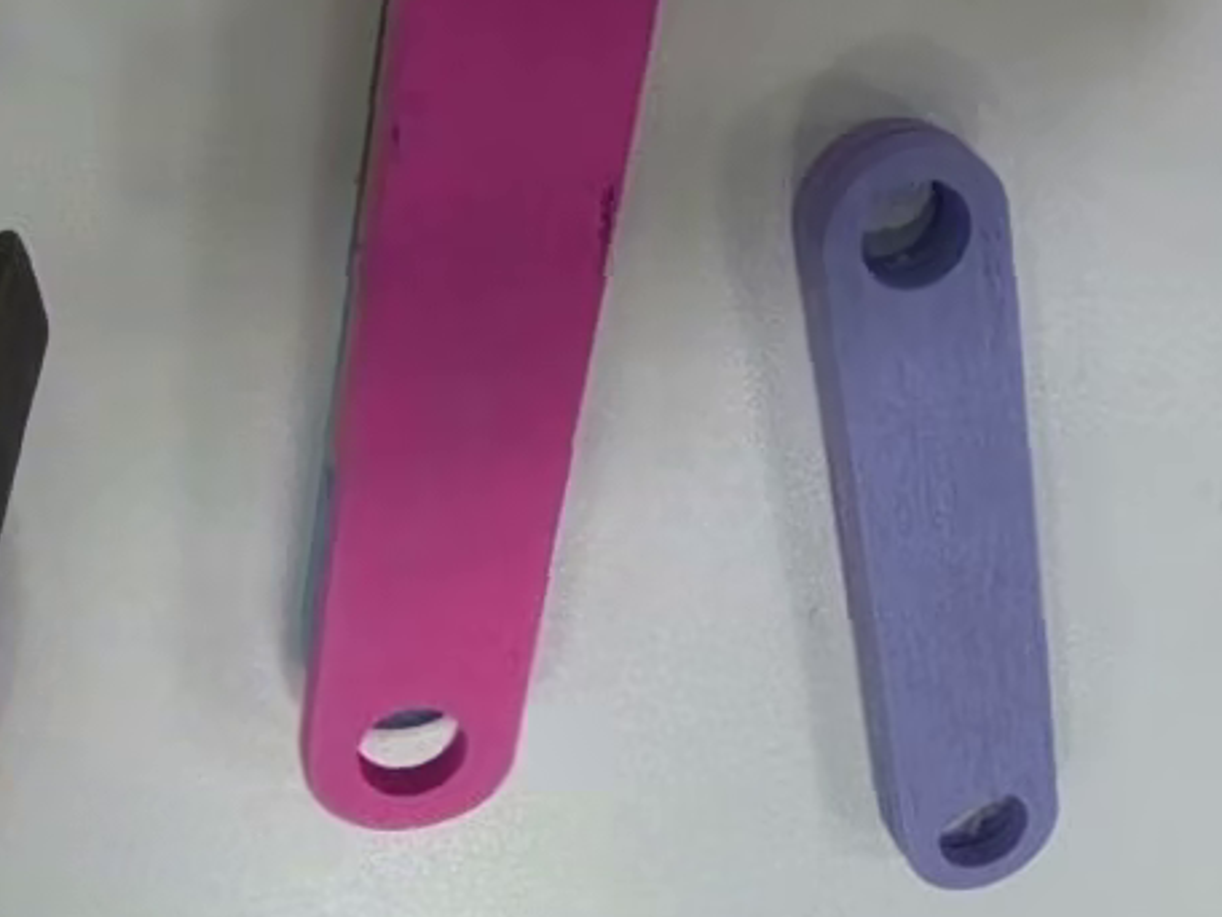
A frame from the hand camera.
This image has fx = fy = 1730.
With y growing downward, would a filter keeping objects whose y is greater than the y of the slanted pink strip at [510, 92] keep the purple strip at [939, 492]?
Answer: yes
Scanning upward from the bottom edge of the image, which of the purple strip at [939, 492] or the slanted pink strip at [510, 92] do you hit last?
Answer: the slanted pink strip
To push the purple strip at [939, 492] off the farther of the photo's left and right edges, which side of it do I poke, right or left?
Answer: right
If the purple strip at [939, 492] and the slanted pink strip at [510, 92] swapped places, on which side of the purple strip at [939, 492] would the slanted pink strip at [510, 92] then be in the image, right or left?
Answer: right
